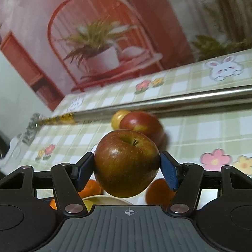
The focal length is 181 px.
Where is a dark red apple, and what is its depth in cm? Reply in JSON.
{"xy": [127, 163], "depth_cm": 11.7}
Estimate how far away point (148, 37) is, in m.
0.602
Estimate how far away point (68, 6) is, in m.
0.562
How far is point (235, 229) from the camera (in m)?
0.041
